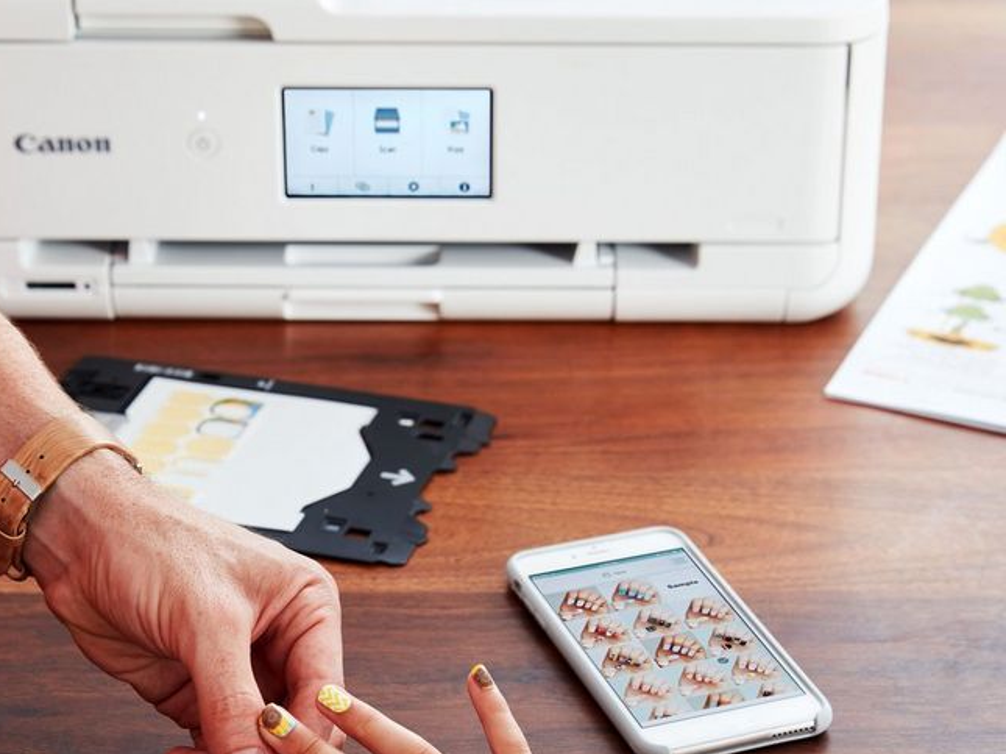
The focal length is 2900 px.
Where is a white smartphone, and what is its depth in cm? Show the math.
Position in the image: (666, 645)
Edge pixels: (529, 548), (810, 736)
Span in pixels = √((810 - 529)² + (736 - 548)²) = 338 px
Real span ≈ 13.0 cm
Distance = focal length × real span / span in pixels = 2900 × 13.0 / 338 = 111.5 cm
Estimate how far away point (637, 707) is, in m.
1.087
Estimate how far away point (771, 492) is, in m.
1.236
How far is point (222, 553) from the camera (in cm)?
109.8
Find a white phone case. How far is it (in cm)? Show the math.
Position in the image: (688, 729)
Edge pixels: (523, 551), (788, 742)
Span in pixels = √((788 - 523)² + (742 - 551)²) = 327 px
Real span ≈ 12.2 cm
Distance = focal length × real span / span in pixels = 2900 × 12.2 / 327 = 108.2 cm
